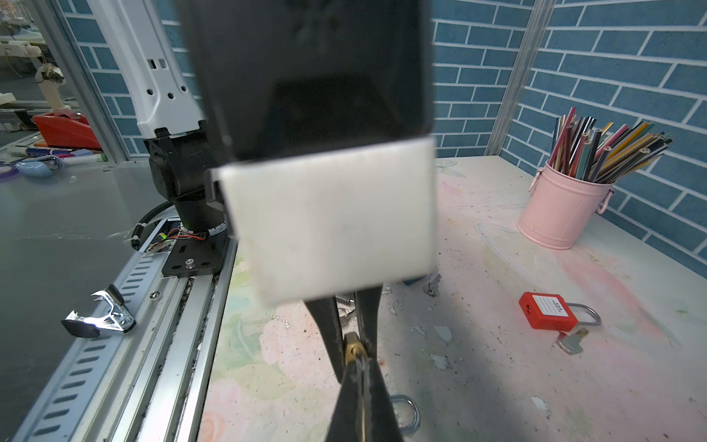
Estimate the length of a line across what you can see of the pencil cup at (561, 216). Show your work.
Actual size ≈ 11.4 cm
Edges: (550, 248), (575, 178)
Size in pixels = √((575 - 550)² + (248 - 178)²) = 74 px
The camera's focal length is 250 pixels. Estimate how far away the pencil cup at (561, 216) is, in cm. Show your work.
Depth = focal length · actual size / size in pixels = 250 · 11.4 / 74 = 38.5 cm
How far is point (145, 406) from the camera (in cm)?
22.3
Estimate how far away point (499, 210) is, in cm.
51.4
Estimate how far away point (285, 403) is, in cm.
22.7
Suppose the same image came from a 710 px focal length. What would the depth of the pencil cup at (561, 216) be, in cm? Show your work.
Depth = focal length · actual size / size in pixels = 710 · 11.4 / 74 = 109.4 cm
